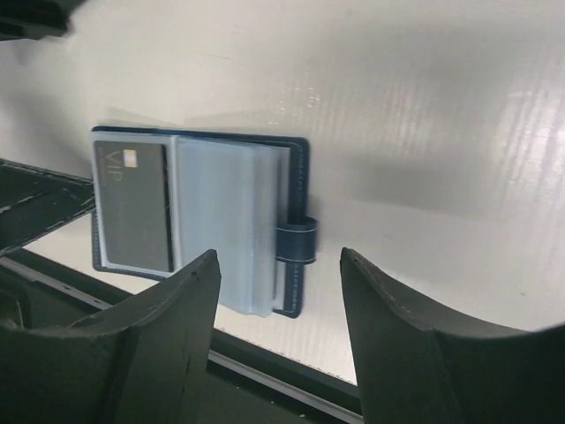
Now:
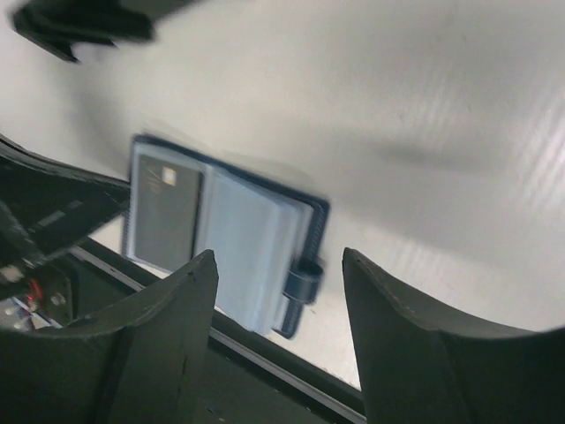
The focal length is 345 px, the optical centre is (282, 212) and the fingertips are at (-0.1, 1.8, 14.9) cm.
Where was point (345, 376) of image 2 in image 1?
[341, 373]
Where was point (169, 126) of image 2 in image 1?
[121, 111]
